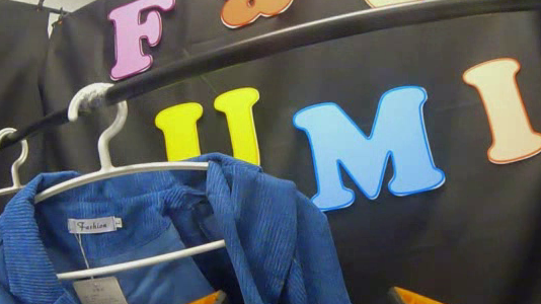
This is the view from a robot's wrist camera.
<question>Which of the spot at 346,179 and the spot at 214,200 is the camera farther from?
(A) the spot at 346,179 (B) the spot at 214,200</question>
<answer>(A) the spot at 346,179</answer>
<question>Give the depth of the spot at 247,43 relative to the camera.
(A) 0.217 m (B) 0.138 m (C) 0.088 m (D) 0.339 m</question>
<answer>(A) 0.217 m</answer>
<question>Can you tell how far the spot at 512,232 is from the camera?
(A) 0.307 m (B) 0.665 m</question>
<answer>(B) 0.665 m</answer>
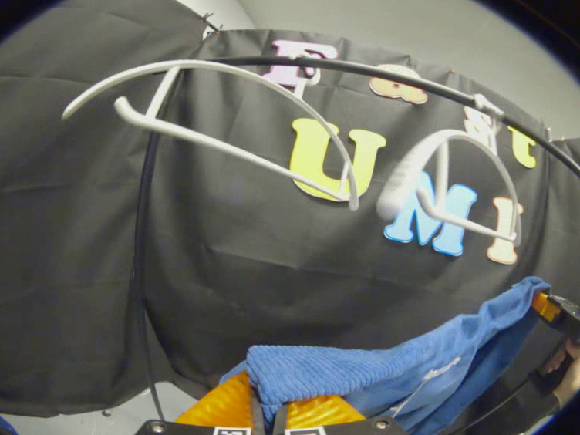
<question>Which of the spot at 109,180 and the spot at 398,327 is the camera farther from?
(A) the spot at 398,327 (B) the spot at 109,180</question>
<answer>(A) the spot at 398,327</answer>
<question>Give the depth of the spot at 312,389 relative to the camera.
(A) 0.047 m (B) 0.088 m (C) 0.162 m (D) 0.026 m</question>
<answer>(B) 0.088 m</answer>
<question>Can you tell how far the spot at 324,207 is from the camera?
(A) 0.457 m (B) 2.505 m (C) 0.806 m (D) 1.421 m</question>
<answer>(C) 0.806 m</answer>
